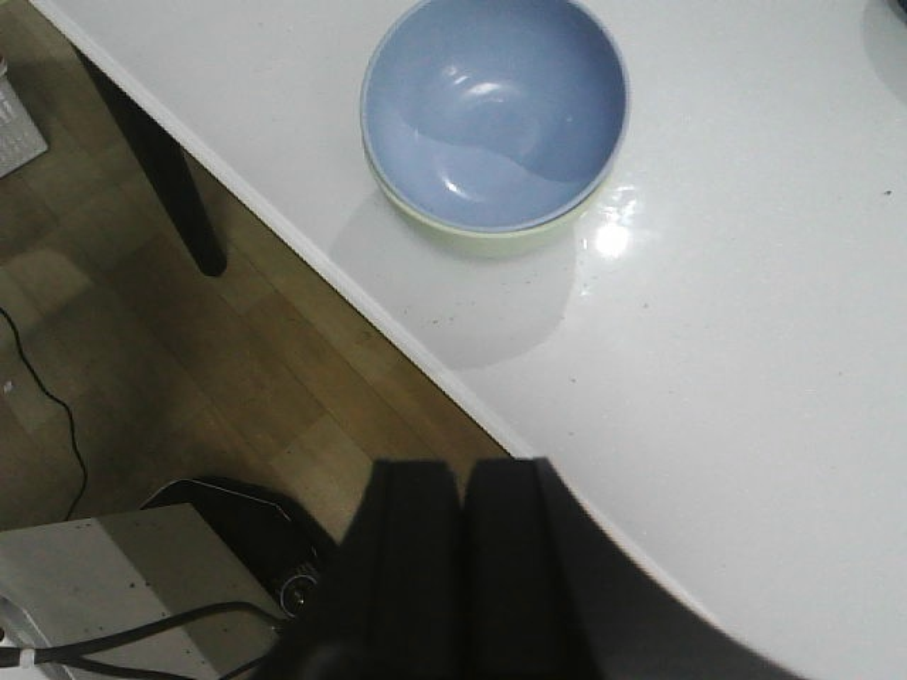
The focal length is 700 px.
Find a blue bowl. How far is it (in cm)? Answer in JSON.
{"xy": [496, 98], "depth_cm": 40.8}
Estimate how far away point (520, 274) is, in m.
0.396
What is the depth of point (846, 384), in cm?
36.5
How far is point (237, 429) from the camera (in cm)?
110.2
